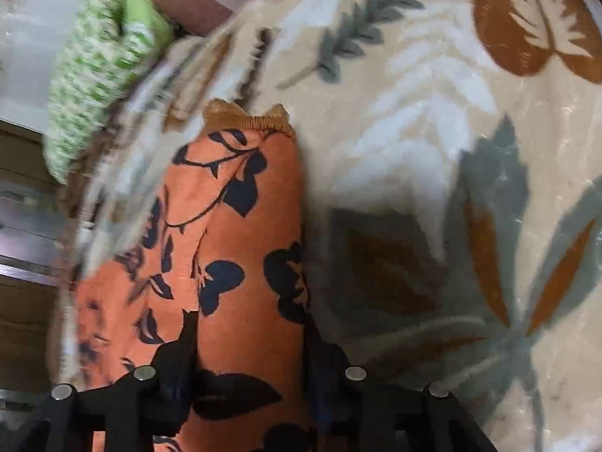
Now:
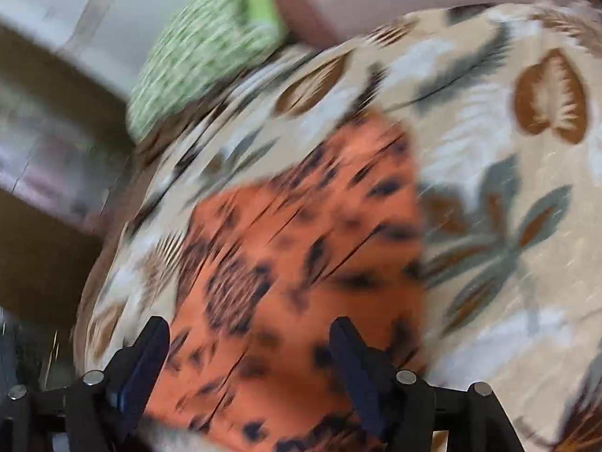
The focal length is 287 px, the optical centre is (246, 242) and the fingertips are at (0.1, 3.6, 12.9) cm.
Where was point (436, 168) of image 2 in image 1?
[362, 176]
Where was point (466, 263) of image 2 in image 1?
[430, 371]
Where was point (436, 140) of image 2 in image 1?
[357, 121]
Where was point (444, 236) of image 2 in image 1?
[387, 320]
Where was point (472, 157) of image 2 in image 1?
[428, 141]
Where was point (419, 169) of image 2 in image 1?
[333, 184]
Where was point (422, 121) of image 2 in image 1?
[331, 93]
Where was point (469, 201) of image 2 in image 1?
[433, 236]
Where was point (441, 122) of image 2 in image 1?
[363, 86]
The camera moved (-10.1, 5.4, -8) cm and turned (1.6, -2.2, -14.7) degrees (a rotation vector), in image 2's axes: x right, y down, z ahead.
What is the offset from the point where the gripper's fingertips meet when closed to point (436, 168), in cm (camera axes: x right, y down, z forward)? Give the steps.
Same point in image 1: (362, 176)
Lens distortion: too large to triangulate
Depth by eye: about 20.7 cm
Right of the camera: about 16.9 cm
Down from the camera: about -6.6 cm
From the fingertips = (right, down, depth) - fingertips = (16.9, -6.6, 20.7) - (0.1, 3.6, 12.9) = (16.8, -10.2, 7.8) cm
Between the fingers? no
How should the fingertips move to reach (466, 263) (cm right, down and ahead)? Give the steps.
Same point in image 1: (430, 371)
Lens distortion: too large to triangulate
Depth by eye: about 16.2 cm
Right of the camera: about 15.9 cm
Down from the camera: about 1.5 cm
From the fingertips = (right, down, depth) - fingertips = (15.9, 1.5, 16.2) - (0.1, 3.6, 12.9) = (15.8, -2.1, 3.3) cm
Between the fingers? no
